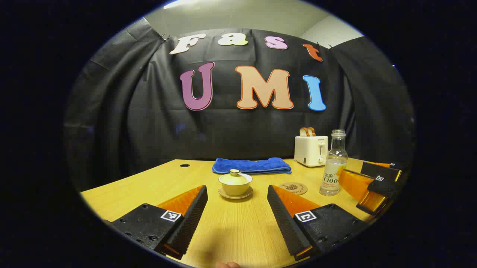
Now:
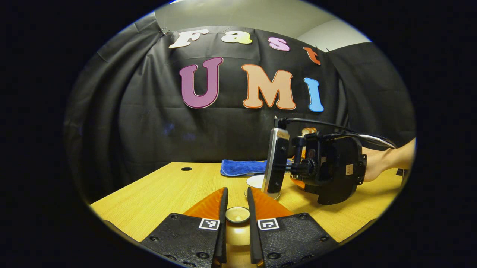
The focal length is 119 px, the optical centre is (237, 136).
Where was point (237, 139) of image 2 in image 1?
[233, 139]
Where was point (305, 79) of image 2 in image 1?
[304, 77]
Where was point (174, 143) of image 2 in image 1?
[177, 142]
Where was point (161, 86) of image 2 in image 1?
[164, 91]
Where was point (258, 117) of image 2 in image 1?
[253, 117]
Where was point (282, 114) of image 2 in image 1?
[279, 114]
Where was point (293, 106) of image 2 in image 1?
[290, 105]
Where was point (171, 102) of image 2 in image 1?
[174, 105]
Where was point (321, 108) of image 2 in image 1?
[323, 107]
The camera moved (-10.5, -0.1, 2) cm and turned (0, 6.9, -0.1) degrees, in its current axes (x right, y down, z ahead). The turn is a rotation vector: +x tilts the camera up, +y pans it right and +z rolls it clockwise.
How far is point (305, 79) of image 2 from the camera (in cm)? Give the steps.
In image 1: (304, 77)
Lens distortion: too large to triangulate
Estimated depth ≈ 67.2 cm
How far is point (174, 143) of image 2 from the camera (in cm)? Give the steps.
In image 1: (177, 142)
Lens distortion: too large to triangulate
Estimated depth ≈ 61.8 cm
